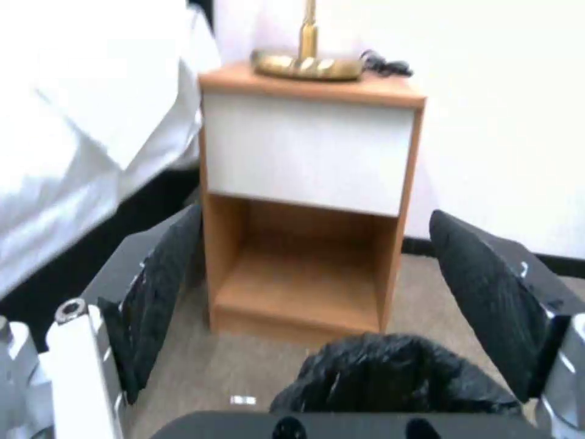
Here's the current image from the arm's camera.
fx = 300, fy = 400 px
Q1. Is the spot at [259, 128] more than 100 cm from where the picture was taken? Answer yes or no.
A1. No.

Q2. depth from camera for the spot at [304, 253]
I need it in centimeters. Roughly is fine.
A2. Approx. 83 cm.

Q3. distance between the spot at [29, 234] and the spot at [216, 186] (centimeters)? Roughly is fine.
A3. Approx. 33 cm.

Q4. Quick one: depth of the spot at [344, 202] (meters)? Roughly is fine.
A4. Approx. 0.54 m.

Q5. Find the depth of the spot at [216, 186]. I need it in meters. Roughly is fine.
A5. Approx. 0.57 m.

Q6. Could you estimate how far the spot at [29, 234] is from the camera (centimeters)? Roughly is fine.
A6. Approx. 26 cm.

